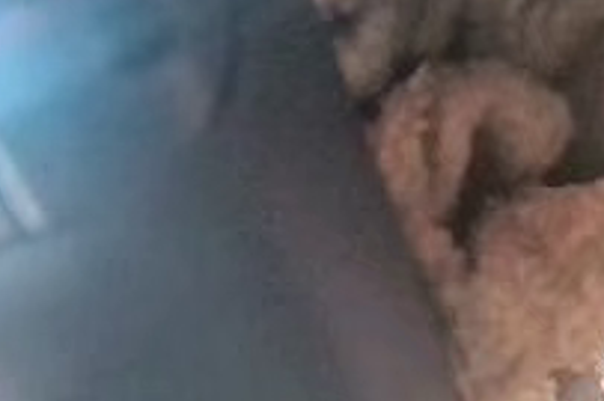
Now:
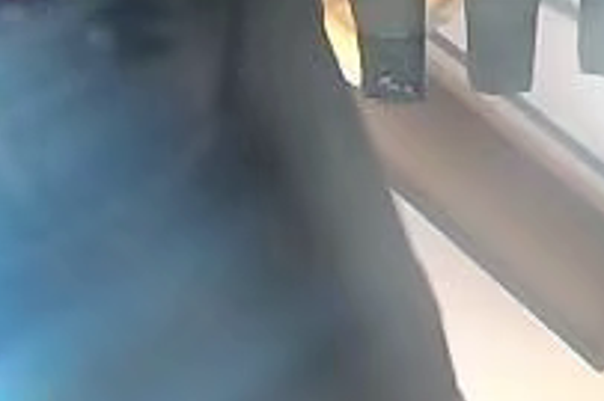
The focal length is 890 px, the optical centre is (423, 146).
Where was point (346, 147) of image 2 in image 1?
moved
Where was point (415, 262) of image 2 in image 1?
moved
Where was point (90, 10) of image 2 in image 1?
moved
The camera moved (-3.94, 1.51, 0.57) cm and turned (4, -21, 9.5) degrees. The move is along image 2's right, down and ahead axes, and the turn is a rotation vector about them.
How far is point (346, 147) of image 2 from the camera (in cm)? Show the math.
Same point in image 1: it moved, so can't triangulate
Depth by eye ≈ 6.7 cm
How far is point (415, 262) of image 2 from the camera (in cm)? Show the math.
Same point in image 1: it moved, so can't triangulate
Depth by eye ≈ 7.6 cm
